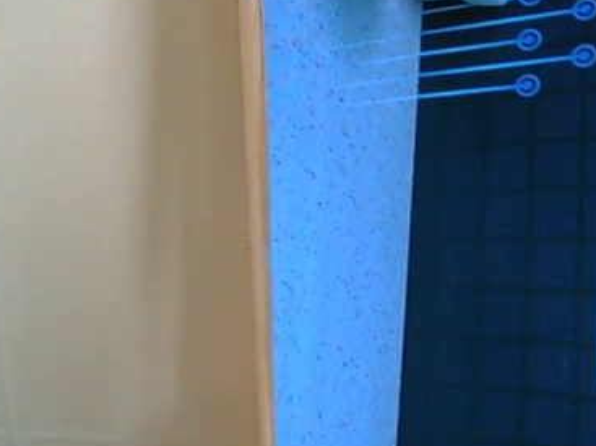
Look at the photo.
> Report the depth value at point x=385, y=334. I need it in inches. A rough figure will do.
Point x=385, y=334 is at a depth of 18 inches.
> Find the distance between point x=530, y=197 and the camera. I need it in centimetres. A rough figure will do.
The depth of point x=530, y=197 is 49 centimetres.
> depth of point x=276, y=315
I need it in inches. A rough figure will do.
Seen from the camera, point x=276, y=315 lies at a depth of 13 inches.
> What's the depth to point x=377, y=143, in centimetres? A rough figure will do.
Looking through the camera, point x=377, y=143 is about 45 centimetres away.
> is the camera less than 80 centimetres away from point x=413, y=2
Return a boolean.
True
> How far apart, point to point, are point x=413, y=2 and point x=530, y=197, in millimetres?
Point x=413, y=2 and point x=530, y=197 are 182 millimetres apart.
